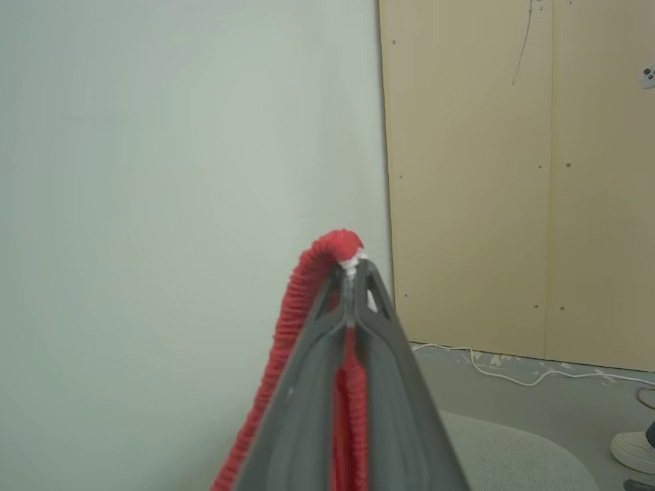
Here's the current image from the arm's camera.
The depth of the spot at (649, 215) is 95.4cm.
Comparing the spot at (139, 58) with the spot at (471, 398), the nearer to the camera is the spot at (139, 58).
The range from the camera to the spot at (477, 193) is 119.6cm.
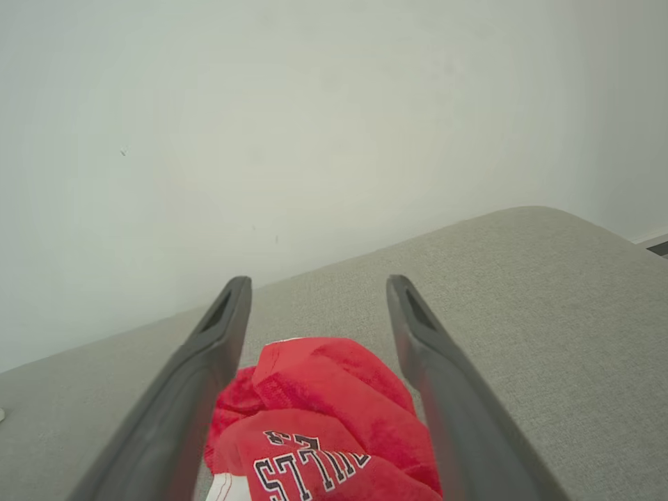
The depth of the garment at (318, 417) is 21.0cm.
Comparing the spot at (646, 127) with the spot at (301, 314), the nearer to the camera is the spot at (301, 314).
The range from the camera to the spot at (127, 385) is 38.5cm.
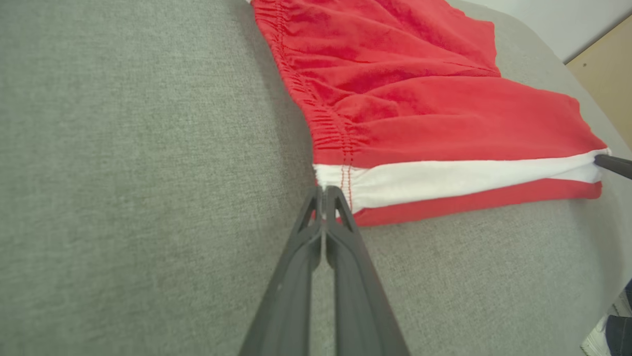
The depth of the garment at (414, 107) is 16.8cm.
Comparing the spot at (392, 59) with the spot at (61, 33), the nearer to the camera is the spot at (61, 33).
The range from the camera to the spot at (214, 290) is 10.4cm.
